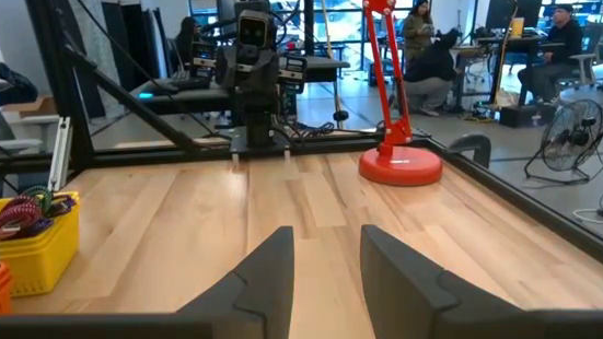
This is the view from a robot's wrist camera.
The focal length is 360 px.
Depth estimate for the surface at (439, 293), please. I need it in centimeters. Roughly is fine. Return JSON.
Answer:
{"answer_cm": 6}
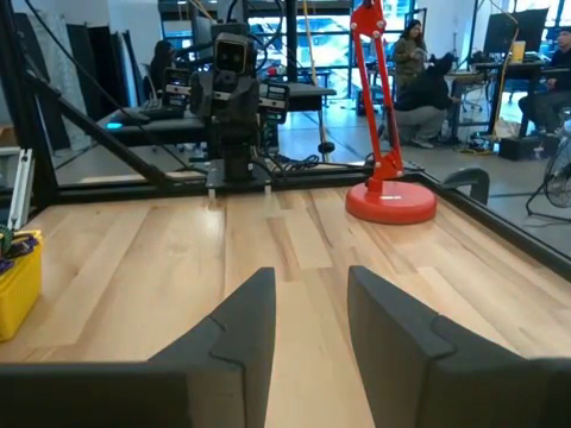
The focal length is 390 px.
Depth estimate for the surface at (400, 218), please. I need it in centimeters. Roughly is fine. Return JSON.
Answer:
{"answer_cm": 59}
